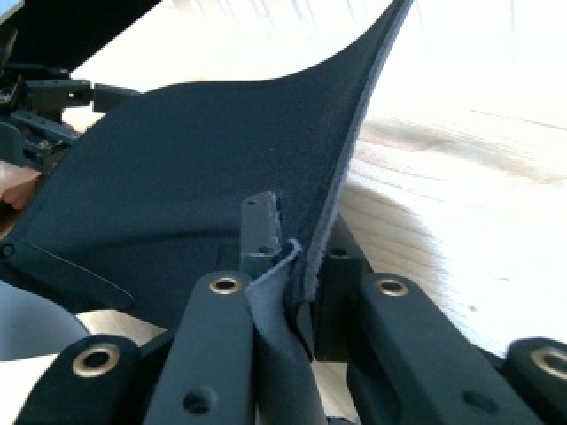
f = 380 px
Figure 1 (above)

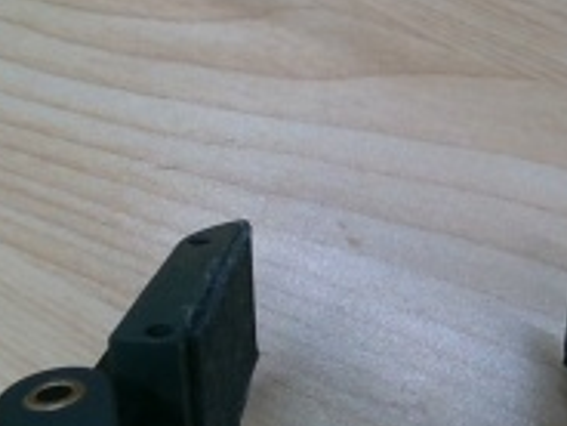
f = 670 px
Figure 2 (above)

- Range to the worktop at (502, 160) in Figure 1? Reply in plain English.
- Its depth is about 0.177 metres.
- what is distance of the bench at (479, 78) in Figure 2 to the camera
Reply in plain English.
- 0.143 metres from the camera.
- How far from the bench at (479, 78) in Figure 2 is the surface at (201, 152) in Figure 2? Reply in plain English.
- Approximately 0.062 metres.
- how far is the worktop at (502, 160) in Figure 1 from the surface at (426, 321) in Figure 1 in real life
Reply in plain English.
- Around 0.140 metres.
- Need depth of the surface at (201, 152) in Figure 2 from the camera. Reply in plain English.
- I'd say 0.141 metres.
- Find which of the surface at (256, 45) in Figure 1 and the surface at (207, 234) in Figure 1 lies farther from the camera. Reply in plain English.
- The more distant is the surface at (256, 45) in Figure 1.
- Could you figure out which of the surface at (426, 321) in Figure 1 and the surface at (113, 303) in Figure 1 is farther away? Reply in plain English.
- Probably the surface at (113, 303) in Figure 1.
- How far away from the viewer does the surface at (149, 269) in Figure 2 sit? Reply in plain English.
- Its depth is about 0.126 metres.
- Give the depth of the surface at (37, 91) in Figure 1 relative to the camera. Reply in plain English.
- Maybe 0.260 metres.
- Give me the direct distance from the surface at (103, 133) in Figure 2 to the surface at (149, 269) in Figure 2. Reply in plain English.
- It's about 0.037 metres.
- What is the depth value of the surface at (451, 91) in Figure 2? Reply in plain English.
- 0.142 metres from the camera.
